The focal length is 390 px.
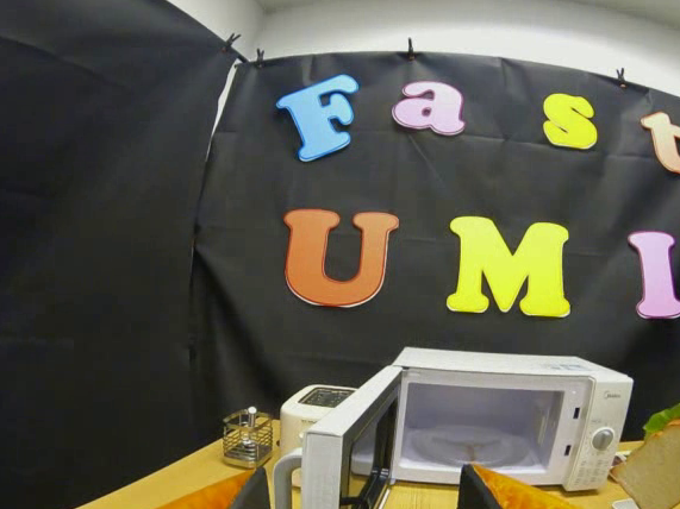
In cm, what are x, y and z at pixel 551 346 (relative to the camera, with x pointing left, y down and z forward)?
(-55.2, 25.8, 85.4)

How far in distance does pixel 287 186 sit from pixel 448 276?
1.759 ft

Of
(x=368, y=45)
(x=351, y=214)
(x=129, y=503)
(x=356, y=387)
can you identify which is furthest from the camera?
(x=368, y=45)

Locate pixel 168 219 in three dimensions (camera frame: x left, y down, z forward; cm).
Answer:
(45.3, -11.9, 93.8)

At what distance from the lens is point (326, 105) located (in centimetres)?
113.7

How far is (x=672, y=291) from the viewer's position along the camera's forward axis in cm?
76.9

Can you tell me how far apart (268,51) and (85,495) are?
169.9 centimetres

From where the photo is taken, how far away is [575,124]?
3.230 ft

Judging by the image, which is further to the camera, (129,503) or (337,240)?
(337,240)

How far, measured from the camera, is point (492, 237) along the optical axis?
96.6 cm

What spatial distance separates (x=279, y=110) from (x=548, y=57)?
0.989 meters

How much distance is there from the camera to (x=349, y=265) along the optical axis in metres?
1.001

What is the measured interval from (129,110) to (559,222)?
1204mm

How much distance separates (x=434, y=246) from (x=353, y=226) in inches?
8.84

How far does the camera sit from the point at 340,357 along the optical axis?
0.936 metres

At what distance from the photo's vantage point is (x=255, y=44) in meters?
1.284

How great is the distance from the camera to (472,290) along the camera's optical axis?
94.2 centimetres

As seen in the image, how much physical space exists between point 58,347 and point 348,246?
2.536 feet

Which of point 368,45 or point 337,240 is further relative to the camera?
point 368,45

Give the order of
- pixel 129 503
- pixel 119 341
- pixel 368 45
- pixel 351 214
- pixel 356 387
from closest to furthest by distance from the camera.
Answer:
1. pixel 129 503
2. pixel 119 341
3. pixel 356 387
4. pixel 351 214
5. pixel 368 45

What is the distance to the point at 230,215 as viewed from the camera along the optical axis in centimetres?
104.2

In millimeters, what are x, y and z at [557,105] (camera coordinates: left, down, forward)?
(-678, -587, 1009)
